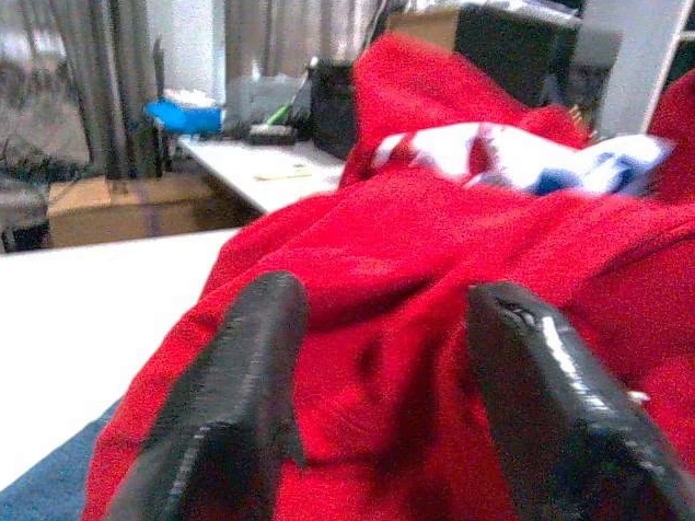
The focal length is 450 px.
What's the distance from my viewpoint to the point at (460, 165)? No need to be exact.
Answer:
About 19 centimetres
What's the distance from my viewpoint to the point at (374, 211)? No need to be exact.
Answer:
About 15 centimetres
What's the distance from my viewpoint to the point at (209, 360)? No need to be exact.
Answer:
About 7 centimetres
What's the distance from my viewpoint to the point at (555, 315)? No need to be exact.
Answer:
About 7 centimetres
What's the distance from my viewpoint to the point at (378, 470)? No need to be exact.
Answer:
About 11 centimetres
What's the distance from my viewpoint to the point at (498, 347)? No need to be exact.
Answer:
About 8 centimetres
